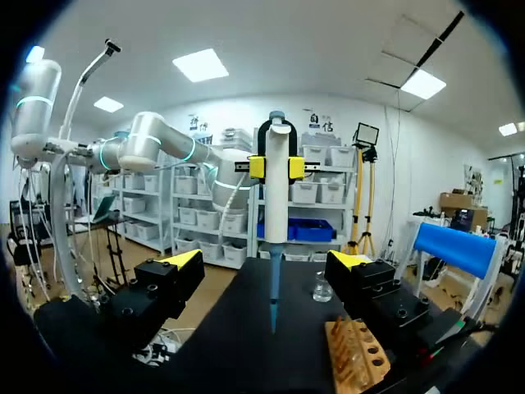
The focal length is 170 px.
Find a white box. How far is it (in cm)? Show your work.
Position in the image: (303, 192)
Edge pixels: (304, 181), (304, 203)
Span in pixels = 203 - 181 = 22 px
Real span ≈ 23.0 cm
Depth = focal length · real span / span in pixels = 170 · 23.0 / 22 = 177.7 cm
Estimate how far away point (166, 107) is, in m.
2.779
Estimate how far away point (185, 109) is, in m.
2.702
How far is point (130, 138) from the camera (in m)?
0.390
